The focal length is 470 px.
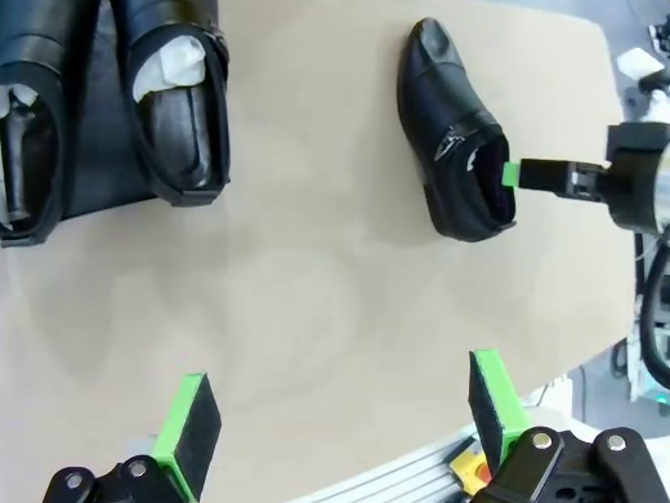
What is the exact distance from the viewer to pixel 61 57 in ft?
0.81

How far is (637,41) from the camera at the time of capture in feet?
7.73

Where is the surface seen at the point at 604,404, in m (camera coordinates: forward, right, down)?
(2.218, 1.498, 0.858)

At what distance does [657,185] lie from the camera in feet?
0.95

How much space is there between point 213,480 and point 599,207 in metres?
0.72

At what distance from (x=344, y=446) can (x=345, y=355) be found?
0.12 metres

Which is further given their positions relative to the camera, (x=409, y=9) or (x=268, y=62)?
(x=409, y=9)

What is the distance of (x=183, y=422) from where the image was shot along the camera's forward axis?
0.367ft

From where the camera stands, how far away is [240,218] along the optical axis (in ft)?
1.55

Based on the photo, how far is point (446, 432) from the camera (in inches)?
24.00

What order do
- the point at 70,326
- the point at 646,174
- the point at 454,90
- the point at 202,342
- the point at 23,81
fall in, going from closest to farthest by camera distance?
the point at 23,81 < the point at 646,174 < the point at 70,326 < the point at 202,342 < the point at 454,90

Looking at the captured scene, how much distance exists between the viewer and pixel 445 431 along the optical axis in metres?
0.61

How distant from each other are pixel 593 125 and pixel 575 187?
1.465 feet

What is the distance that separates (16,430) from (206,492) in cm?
22.5

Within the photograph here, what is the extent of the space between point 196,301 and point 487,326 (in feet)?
1.29

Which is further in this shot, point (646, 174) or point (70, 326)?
point (70, 326)

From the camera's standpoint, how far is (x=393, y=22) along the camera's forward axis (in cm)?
52.8

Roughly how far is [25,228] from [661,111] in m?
0.49

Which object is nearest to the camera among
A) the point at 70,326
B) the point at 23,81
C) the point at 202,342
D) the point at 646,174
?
the point at 23,81

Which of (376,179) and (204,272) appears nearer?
(204,272)

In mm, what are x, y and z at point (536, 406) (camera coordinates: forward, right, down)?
(845, 402, 312)

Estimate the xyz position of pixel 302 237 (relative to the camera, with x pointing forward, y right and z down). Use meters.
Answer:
(0.502, -0.035, -0.014)

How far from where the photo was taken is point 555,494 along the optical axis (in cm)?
8.8
